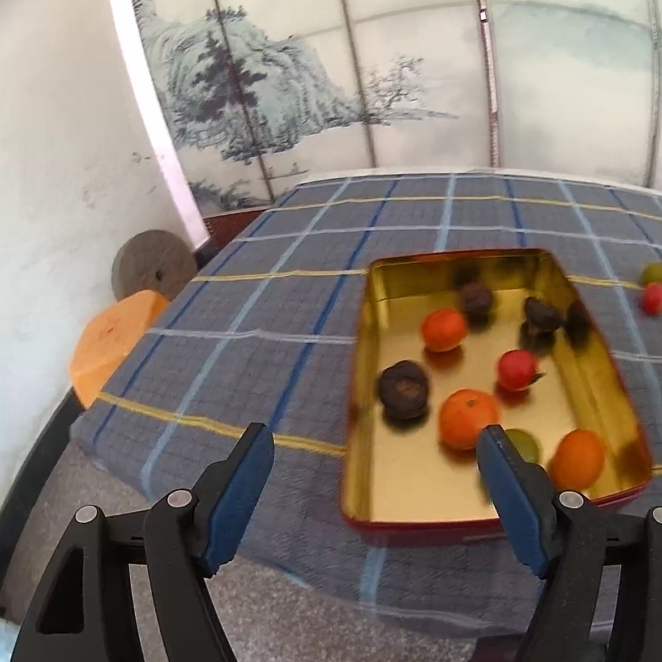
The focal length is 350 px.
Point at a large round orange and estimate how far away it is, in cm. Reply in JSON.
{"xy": [468, 411], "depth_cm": 21.2}
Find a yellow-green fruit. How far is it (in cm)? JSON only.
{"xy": [656, 270], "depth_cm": 28.6}
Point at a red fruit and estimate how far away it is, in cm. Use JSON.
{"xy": [518, 367], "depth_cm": 23.8}
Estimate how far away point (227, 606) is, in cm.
62.5
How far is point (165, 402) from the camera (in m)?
0.300
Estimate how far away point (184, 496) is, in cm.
7.0
